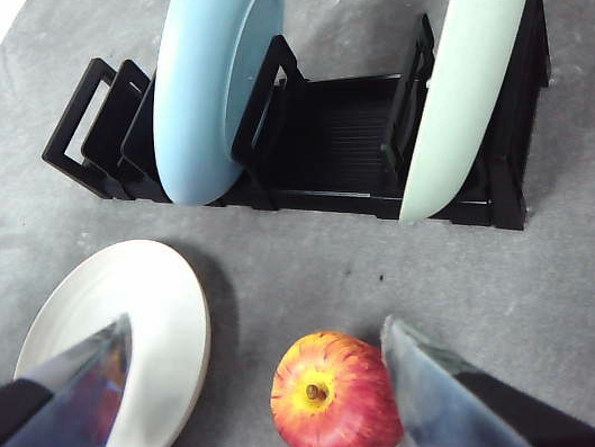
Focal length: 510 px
The gripper, to aim squarely at the apple @ (335, 398), must move in the image down.
From the end effector fingertips to the pale green plate @ (470, 78) it is 13 cm.
From the fingertips, the distance to the rack @ (341, 134) comes to 30 cm.
To be level with the light blue plate @ (218, 78), the gripper must still advance 18 cm.
The sideways correction needed to align the end effector with the apple @ (335, 398) is 4 cm to the right.
Measured left/right from the fingertips, the light blue plate @ (218, 78) sits 2 cm to the left.
